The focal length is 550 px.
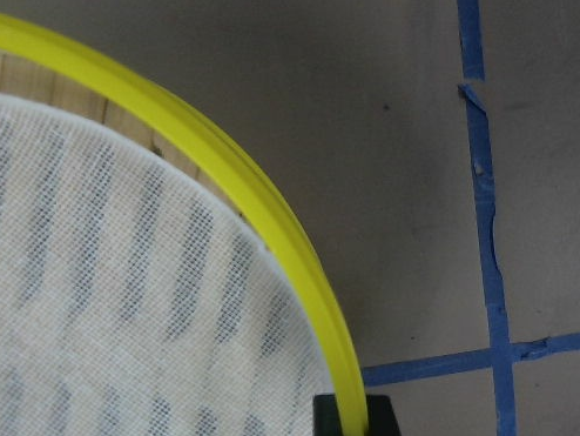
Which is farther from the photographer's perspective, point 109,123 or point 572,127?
point 572,127

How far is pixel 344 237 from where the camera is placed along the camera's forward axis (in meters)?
0.254

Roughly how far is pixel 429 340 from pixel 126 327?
5.91 inches

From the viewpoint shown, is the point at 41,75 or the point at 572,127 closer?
the point at 41,75

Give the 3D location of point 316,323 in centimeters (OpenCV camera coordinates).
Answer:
(0.6, 2.6, 13.3)

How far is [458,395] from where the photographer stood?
264 millimetres

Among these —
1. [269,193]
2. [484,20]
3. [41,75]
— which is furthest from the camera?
[484,20]

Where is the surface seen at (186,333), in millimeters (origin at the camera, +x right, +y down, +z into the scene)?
(-33, 36, 173)

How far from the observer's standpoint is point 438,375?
0.862 feet

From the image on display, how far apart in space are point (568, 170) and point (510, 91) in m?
0.048

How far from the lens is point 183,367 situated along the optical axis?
0.571ft

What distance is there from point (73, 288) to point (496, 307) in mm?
191

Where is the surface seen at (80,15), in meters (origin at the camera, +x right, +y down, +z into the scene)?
(-0.090, -0.087, 0.240)

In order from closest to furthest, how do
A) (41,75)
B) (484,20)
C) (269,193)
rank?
(269,193) < (41,75) < (484,20)

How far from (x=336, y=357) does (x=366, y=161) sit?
13.6 centimetres

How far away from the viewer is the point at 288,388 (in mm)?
172

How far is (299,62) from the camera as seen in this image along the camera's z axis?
0.247 m

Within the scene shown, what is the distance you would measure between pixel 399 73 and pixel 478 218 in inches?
3.04

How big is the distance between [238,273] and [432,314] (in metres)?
0.128

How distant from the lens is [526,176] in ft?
0.841

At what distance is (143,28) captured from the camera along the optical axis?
0.242 meters

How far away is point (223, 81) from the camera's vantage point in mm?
246

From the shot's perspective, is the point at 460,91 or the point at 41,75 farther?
the point at 460,91
